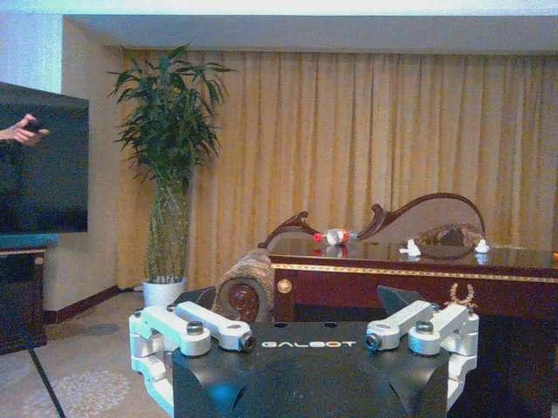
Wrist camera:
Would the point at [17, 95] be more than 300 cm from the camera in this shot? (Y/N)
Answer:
N
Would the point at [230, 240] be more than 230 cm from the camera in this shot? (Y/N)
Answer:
Y
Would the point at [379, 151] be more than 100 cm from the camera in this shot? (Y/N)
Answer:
Y
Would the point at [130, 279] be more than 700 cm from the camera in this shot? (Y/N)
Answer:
N
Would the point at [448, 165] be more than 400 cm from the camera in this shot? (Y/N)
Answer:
N
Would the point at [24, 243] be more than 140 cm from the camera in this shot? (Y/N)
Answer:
Y
